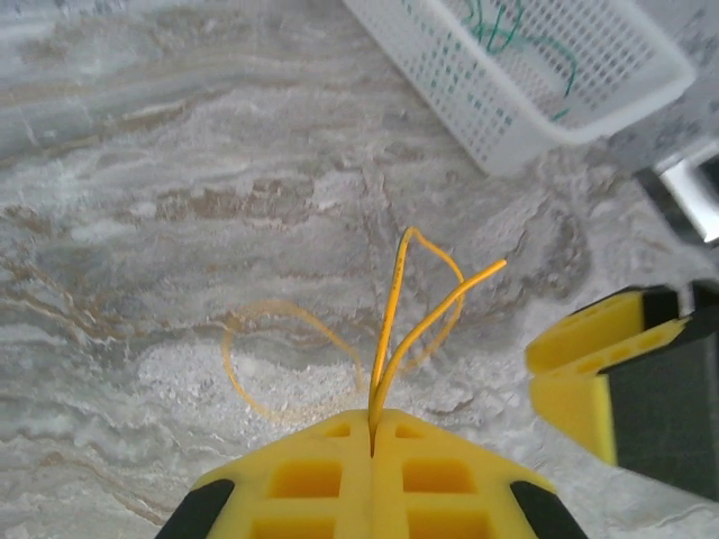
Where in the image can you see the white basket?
[539,101]

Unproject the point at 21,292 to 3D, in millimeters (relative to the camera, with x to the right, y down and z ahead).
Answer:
(-208, 14, 264)

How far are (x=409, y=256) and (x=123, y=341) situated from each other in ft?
0.71

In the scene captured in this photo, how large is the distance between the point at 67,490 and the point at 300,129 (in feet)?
0.99

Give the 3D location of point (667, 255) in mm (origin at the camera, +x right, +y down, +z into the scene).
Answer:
(325, -16, 468)

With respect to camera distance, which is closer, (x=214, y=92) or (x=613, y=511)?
(x=613, y=511)

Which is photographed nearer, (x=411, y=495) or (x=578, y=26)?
(x=411, y=495)

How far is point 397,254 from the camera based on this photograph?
35.4 cm

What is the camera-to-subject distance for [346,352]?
1.022 feet

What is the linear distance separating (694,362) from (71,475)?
29.2cm

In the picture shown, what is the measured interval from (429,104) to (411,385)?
28.2cm

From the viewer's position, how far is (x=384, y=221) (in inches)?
14.59

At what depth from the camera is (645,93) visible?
1.486 ft

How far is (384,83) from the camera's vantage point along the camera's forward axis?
44.7cm

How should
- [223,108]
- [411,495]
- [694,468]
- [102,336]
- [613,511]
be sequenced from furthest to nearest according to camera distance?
[223,108]
[613,511]
[102,336]
[694,468]
[411,495]

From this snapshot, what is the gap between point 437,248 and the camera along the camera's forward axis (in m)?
0.38

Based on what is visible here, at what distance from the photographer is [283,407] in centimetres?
28.2

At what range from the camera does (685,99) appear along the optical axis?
50.0 cm
